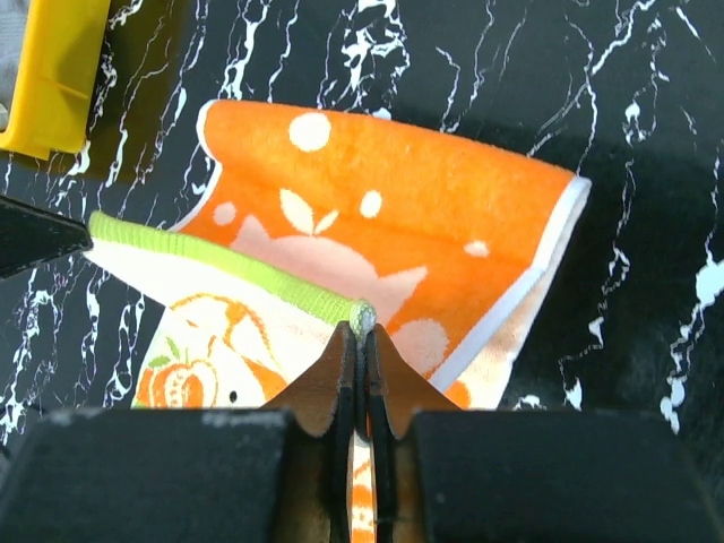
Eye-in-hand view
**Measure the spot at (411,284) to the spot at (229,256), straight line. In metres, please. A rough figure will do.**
about 0.09 metres

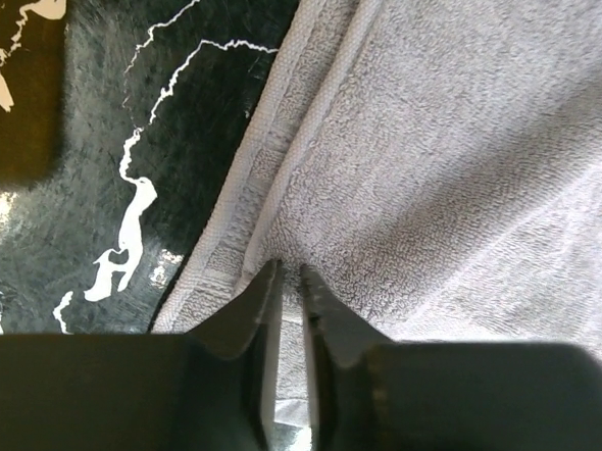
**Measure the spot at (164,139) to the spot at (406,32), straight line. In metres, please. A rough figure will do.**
about 0.09 metres

